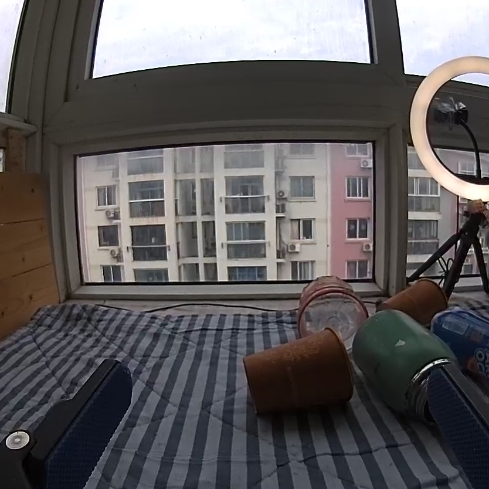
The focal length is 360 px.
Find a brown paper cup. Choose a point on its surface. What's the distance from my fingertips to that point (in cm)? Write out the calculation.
Where the fingertips would meet: pixel (279, 350), depth ≈ 13.1 cm
Brown paper cup: pixel (302, 373), depth ≈ 28.9 cm
Forward = object depth - fingertip depth = 28.9 - 13.1 = 15.8 cm
Right of the fingertips ≈ 1.9 cm
Down from the fingertips ≈ 6.3 cm
Total distance = sqrt(forward^2 + right^2 + down^2) = sqrt(15.8^2 + 1.9^2 + 6.3^2) = 17.1 cm
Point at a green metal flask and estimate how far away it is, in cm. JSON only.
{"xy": [394, 352], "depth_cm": 29.5}
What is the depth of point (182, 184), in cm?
70.7
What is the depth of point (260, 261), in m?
0.74
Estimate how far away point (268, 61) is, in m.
0.61
